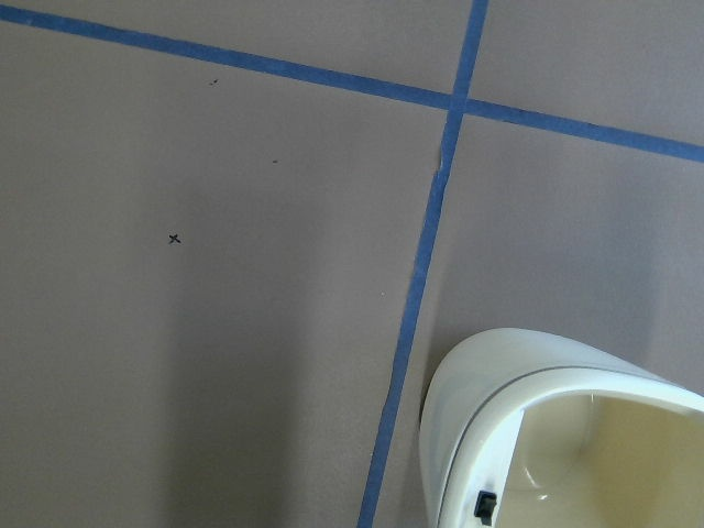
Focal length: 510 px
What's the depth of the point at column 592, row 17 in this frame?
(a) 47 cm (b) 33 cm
b

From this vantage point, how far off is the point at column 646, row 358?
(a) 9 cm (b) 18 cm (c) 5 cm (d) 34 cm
d

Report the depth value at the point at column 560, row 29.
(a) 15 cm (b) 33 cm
b

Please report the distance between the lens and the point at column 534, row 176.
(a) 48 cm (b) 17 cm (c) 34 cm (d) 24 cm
c

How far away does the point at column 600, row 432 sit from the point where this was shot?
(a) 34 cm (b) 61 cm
a

